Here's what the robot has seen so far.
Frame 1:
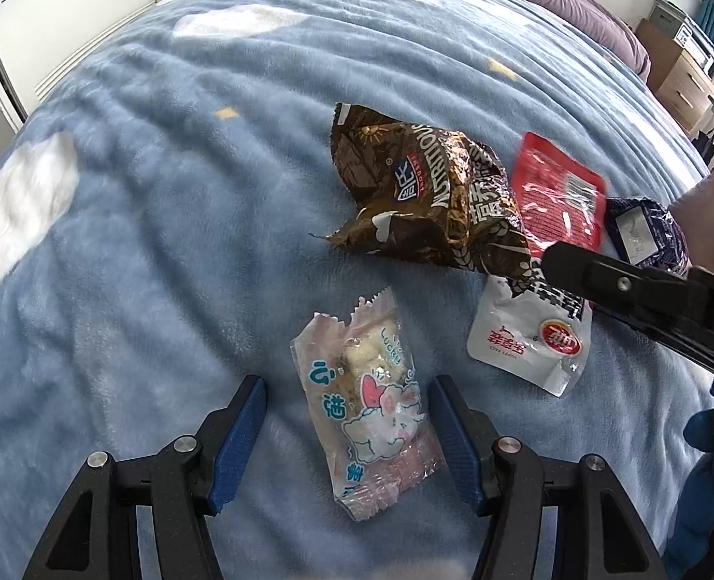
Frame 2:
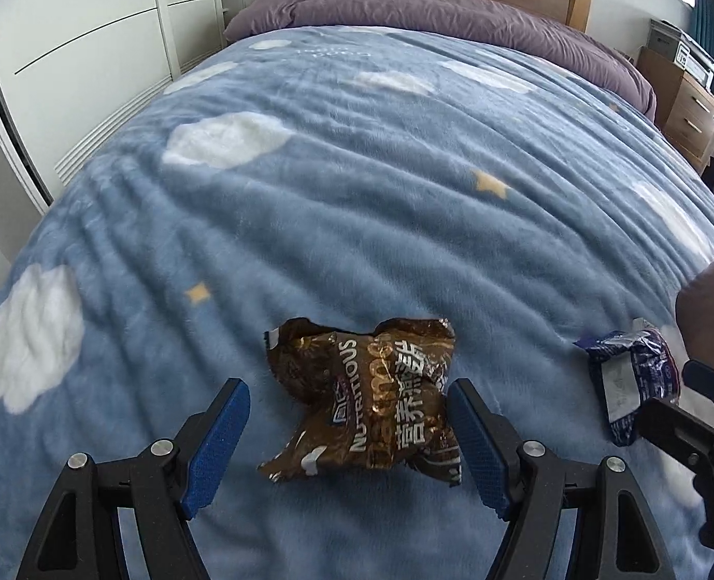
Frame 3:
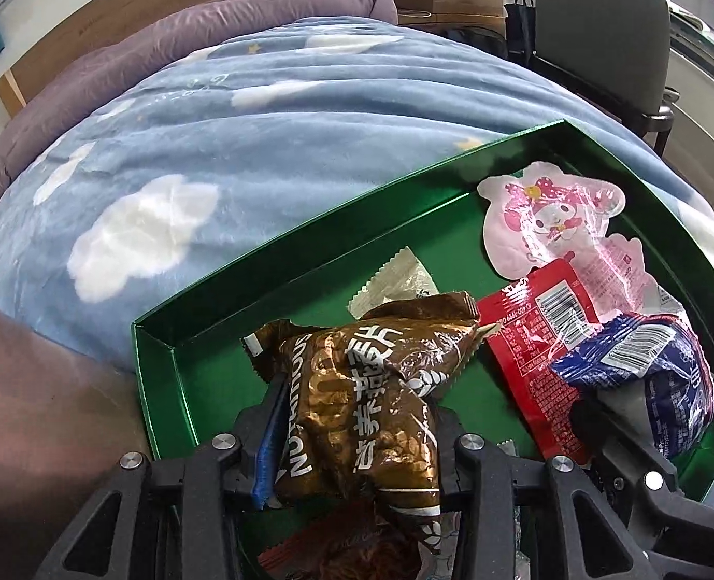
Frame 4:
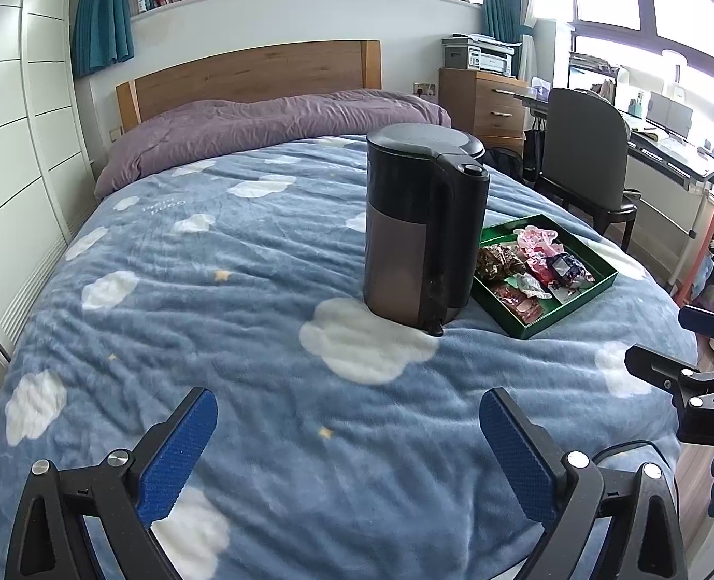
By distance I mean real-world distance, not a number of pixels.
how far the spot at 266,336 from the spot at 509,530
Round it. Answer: Close to 36cm.
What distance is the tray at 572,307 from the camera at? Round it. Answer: Maybe 40cm.
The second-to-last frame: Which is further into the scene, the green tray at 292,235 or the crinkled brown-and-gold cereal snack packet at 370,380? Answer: the green tray
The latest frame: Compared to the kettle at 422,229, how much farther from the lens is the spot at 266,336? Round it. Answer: Just about 7cm.
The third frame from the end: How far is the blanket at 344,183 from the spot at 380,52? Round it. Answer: Close to 47cm.
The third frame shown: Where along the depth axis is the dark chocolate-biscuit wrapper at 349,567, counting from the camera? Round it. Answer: About 8cm from the camera.
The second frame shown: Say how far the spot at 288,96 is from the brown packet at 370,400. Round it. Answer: About 37cm apart.
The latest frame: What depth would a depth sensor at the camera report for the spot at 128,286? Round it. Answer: 48cm, roughly.
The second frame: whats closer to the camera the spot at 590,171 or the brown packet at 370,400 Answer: The brown packet at 370,400 is closer.
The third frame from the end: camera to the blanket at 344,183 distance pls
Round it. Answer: The blanket at 344,183 sits about 22cm away.
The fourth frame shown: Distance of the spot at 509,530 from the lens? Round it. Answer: The depth is 21cm.
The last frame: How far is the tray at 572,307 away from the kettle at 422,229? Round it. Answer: They're about 28cm apart.
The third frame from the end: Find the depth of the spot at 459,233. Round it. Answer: The camera is 20cm from the spot at 459,233.
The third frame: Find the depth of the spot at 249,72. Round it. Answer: Depth: 38cm.
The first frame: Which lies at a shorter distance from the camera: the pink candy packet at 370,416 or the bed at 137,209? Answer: That's the pink candy packet.
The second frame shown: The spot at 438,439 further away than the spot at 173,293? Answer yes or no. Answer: No
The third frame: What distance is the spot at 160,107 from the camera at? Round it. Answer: Depth: 37cm.
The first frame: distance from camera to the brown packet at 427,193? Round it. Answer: It's roughly 11cm from the lens.
